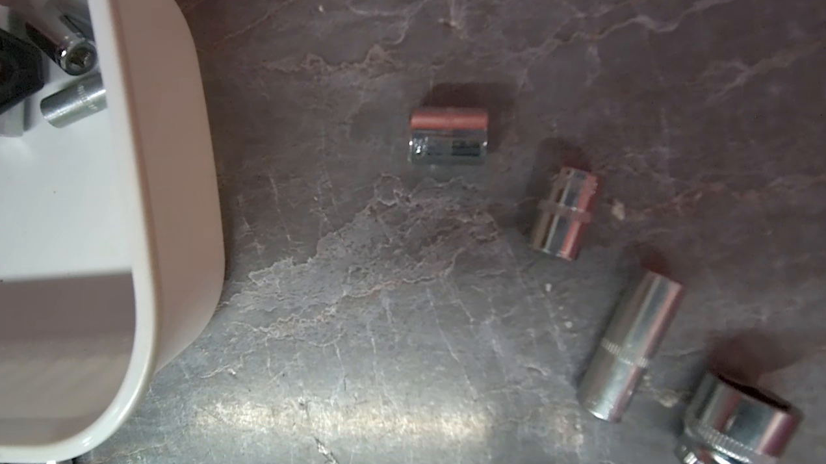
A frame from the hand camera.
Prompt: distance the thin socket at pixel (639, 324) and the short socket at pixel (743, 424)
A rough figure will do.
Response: Roughly 0.04 m in a straight line.

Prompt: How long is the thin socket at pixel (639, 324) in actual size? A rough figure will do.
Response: Around 0.05 m long.

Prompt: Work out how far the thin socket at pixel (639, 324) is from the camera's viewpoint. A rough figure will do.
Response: 0.14 m, roughly.

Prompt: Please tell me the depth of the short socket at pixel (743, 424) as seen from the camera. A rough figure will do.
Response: About 0.13 m.

